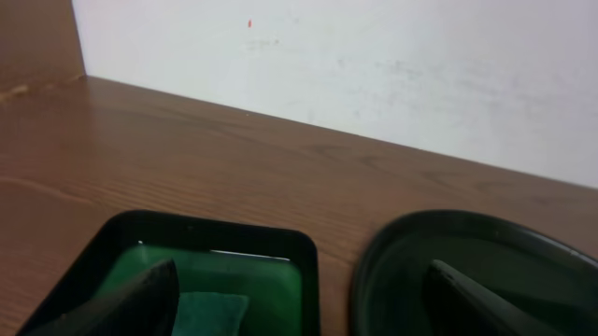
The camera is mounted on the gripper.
The separation between the fingertips and the small green rectangular tray at (254, 261) measures 22.2 centimeters.
In the left-right direction, the green cloth at (210, 312) is displaced from the claw by 6.9 centimeters to the left.
The forward distance from the fingertips along the approach axis to the green cloth at (210, 312) is 9.0 centimeters.
